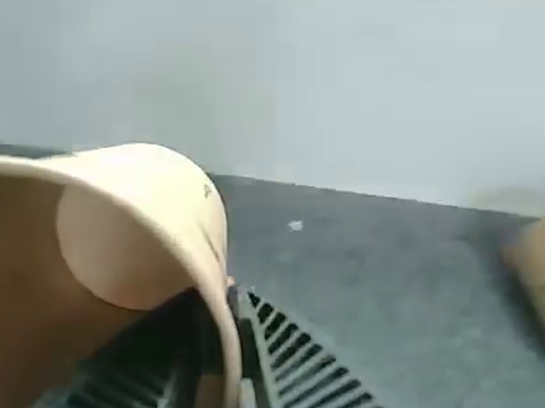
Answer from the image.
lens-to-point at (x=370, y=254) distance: 18.4 inches.
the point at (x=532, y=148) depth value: 17.1 inches.
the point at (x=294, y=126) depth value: 18.6 inches.
